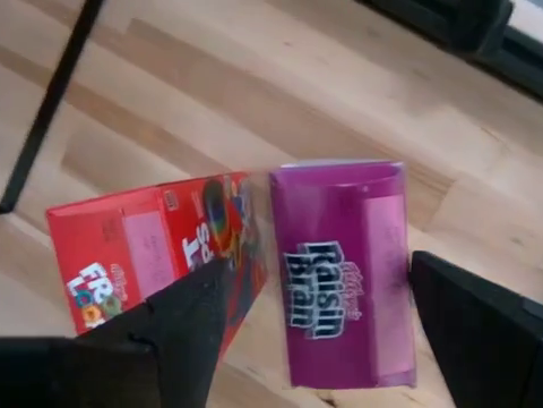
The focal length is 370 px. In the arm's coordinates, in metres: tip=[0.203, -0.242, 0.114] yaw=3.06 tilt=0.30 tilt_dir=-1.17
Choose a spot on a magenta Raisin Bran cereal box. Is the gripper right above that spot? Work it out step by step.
Magenta Raisin Bran cereal box: pixel (338, 200)
Spot straight below the gripper: (323, 267)
Error right in the picture ≈ 0.004 m
Error up in the picture ≈ 0.019 m
Picture right, in the arm's axes = (cos(yaw), sin(yaw)) = (cos(3.06), sin(3.06)) = (-0.997, 0.082)
Picture up, in the arm's axes = (-sin(yaw), cos(yaw)) = (-0.082, -0.997)
Move = error right · picture right + error up · picture up = 0.004 · (-0.997, 0.082) + 0.019 · (-0.082, -0.997) = (-0.006, -0.019) m
Goal = tip + move = (0.203, -0.242) + (-0.006, -0.019) = (0.197, -0.261) m
Distance to move = √((-0.006)² + (-0.019)²) = 0.01992 m
Lined up (within 0.02 m)? 0.01992 < 0.02, so yes
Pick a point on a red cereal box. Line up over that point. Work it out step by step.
Red cereal box: pixel (135, 237)
Spot straight below the gripper: (323, 267)
Error right in the picture ≈ -0.062 m
Error up in the picture ≈ 0.006 m
Picture right, in the arm's axes = (cos(yaw), sin(yaw)) = (cos(3.06), sin(3.06)) = (-0.997, 0.082)
Picture up, in the arm's axes = (-sin(yaw), cos(yaw)) = (-0.082, -0.997)
Move = error right · picture right + error up · picture up = -0.062 · (-0.997, 0.082) + 0.006 · (-0.082, -0.997) = (0.061, -0.011) m
Goal = tip + move = (0.203, -0.242) + (0.061, -0.011) = (0.264, -0.253) m
Distance to move = √(0.061² + (-0.011)²) = 0.062 m
Lined up to begin with (within 0.02 m)? 0.062 ≥ 0.02, so no
